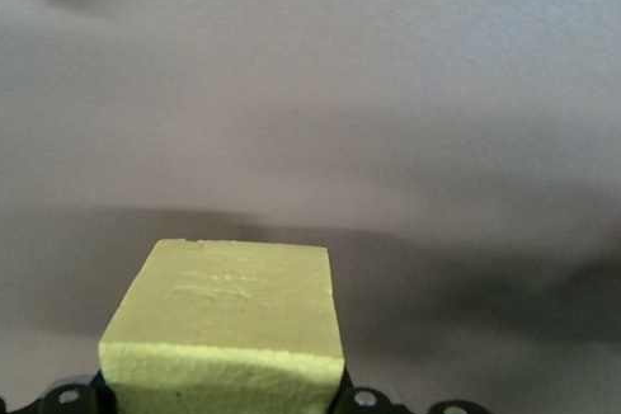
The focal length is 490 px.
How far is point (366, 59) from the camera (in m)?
0.19
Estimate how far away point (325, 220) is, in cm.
21.5
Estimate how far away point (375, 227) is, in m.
0.22
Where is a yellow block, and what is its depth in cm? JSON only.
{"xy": [222, 362], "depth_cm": 11.5}
